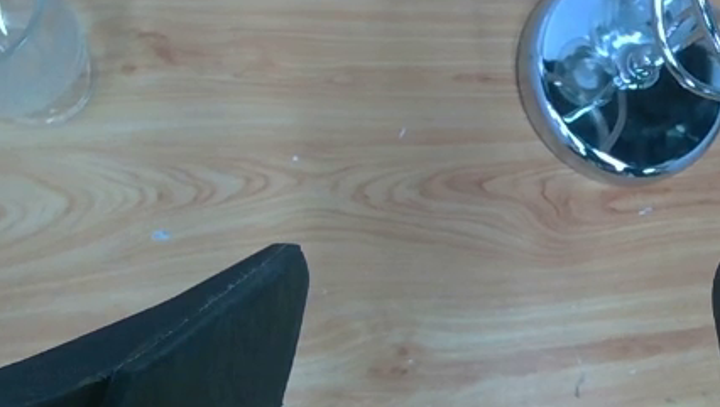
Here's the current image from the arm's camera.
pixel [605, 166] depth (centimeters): 43.3
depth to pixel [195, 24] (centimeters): 44.0
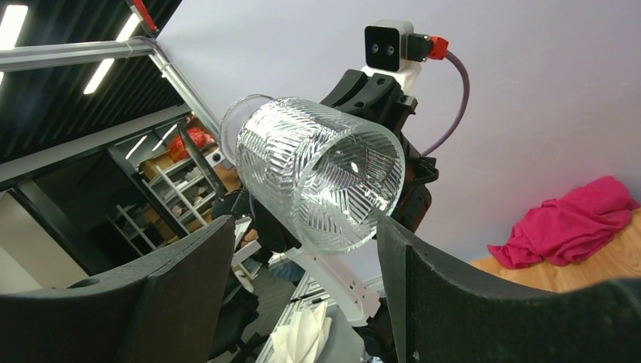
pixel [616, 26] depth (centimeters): 55.6
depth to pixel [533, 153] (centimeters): 68.5
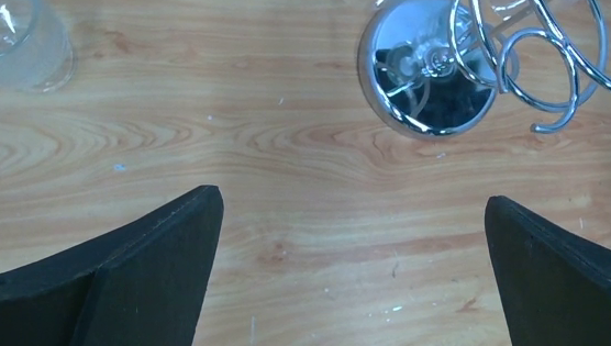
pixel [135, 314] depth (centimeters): 9.8
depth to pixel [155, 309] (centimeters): 10.8
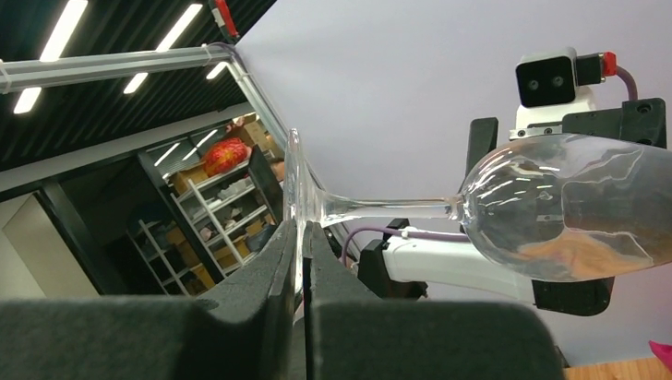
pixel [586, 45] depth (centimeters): 63.3
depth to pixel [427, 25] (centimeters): 72.4
